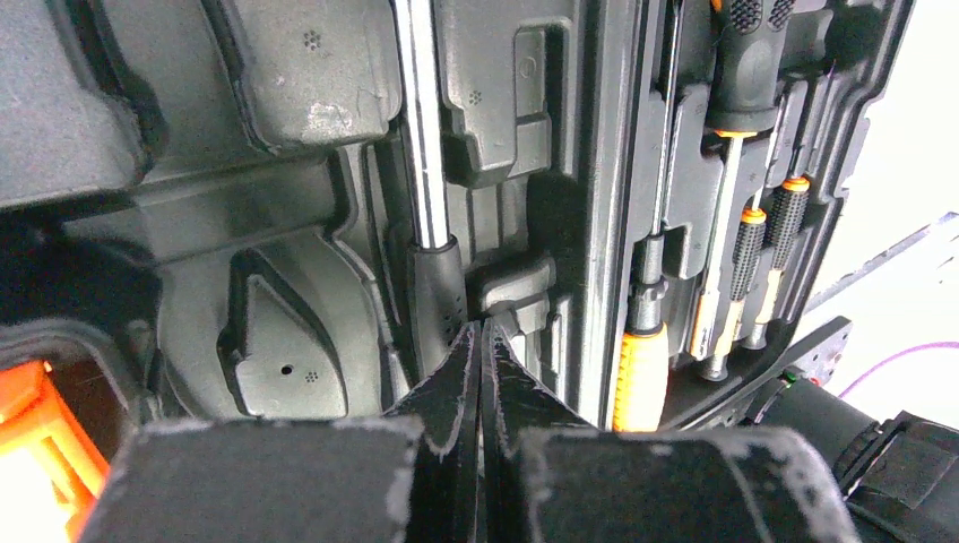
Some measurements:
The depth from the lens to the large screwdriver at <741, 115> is 17 centimetres.
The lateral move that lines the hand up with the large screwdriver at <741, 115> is 9 centimetres right.
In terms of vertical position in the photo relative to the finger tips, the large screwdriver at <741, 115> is further up.
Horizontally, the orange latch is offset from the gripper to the left.
